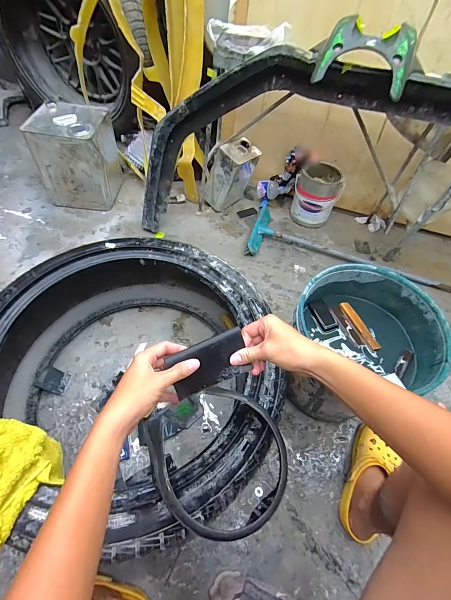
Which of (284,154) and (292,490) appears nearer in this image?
(292,490)

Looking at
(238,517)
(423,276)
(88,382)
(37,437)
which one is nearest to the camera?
(37,437)

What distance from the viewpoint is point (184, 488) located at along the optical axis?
481 millimetres

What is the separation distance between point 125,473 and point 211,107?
103.3cm

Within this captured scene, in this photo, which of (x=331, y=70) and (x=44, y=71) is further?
(x=44, y=71)

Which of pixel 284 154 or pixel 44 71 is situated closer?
pixel 284 154

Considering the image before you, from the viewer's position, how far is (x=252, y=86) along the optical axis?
2.746 feet

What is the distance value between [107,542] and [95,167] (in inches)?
43.83

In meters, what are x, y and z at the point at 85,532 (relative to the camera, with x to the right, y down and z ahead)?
(-0.121, 0.202, 0.259)

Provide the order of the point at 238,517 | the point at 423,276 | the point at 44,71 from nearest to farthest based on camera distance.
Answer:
the point at 238,517 < the point at 423,276 < the point at 44,71

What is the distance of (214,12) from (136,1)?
29.4 cm

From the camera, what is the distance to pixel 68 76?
1487mm

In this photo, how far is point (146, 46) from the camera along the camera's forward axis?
118.6 centimetres

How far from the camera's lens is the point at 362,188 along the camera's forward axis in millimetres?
1250

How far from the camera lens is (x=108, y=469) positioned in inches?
11.89

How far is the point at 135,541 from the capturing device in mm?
445

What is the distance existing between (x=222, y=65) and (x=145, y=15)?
1.811 ft

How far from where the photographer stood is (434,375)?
587 millimetres

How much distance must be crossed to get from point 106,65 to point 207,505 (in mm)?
1758

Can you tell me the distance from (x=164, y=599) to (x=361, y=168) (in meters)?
1.44

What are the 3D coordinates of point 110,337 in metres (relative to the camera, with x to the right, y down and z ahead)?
(-0.351, 0.113, 0.909)

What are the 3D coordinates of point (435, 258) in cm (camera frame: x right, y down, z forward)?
(85.3, -16.9, 121.1)

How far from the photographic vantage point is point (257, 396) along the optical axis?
581 mm
